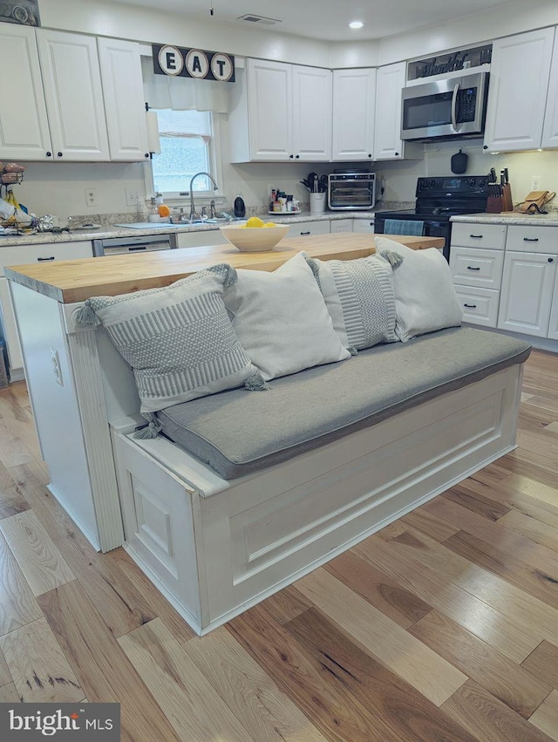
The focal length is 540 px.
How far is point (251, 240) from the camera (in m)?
2.307
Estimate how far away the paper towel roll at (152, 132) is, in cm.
423.8
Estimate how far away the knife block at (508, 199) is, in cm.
452.7
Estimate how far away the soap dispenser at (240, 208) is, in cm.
500.4
